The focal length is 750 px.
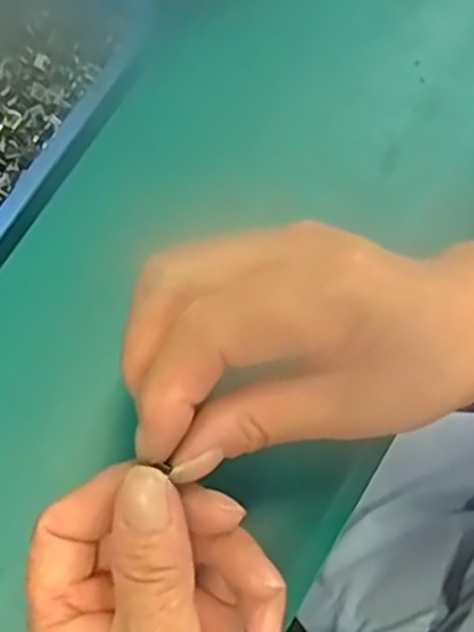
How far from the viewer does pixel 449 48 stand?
37.4 cm

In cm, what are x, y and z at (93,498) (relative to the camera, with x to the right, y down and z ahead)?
(-4.3, 5.5, 22.0)

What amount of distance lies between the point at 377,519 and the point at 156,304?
0.941ft

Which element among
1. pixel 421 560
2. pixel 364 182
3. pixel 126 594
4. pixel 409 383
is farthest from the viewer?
pixel 421 560

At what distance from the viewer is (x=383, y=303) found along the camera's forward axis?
0.691 ft

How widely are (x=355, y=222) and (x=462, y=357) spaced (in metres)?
0.130

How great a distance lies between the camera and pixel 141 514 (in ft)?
0.669

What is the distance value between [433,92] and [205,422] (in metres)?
0.222

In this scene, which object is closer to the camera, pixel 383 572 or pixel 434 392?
pixel 434 392

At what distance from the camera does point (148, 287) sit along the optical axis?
8.13 inches

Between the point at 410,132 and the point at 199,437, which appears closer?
the point at 199,437

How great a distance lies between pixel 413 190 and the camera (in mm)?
347

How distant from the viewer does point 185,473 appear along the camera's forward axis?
213 mm

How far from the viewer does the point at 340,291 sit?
0.205 metres

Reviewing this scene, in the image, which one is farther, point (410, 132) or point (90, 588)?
point (410, 132)

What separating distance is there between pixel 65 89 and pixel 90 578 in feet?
0.664

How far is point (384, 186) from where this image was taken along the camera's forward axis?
0.348 metres

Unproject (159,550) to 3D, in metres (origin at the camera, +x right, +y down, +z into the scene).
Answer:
(-0.021, 0.064, 0.201)

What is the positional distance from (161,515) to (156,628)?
1.19 inches

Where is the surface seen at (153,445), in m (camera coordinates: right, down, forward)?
(-0.023, 0.036, 0.207)

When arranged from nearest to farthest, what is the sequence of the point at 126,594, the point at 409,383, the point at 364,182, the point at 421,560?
the point at 126,594, the point at 409,383, the point at 364,182, the point at 421,560

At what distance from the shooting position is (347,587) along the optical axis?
0.407 metres
